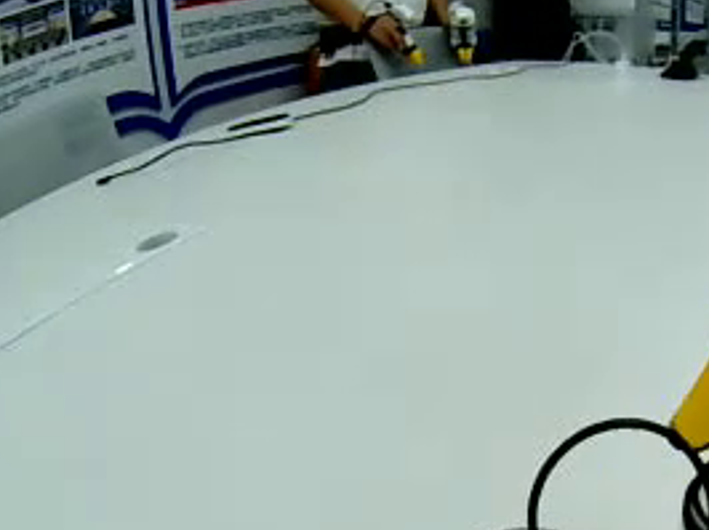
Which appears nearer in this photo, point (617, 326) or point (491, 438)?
point (491, 438)

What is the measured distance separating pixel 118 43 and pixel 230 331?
82.69 inches

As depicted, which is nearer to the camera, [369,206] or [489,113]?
[369,206]

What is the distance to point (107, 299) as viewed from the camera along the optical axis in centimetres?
39.5

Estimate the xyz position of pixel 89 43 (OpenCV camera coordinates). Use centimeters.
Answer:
(-105.3, -86.3, 189.0)

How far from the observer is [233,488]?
19.9 centimetres

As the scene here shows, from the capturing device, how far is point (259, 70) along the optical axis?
2.493m

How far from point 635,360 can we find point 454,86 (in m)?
0.999

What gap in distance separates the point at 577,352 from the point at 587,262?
97mm

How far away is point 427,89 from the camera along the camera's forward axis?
112.4 centimetres

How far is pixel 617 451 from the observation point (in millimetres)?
177

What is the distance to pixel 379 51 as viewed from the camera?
1.566 m

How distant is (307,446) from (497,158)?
0.417m

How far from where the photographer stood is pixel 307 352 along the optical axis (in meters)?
0.276

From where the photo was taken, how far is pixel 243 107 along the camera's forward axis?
2.495m

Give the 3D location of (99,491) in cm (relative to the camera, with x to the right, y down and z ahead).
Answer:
(-11.4, 8.7, 21.0)

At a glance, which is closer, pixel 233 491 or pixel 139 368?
pixel 233 491
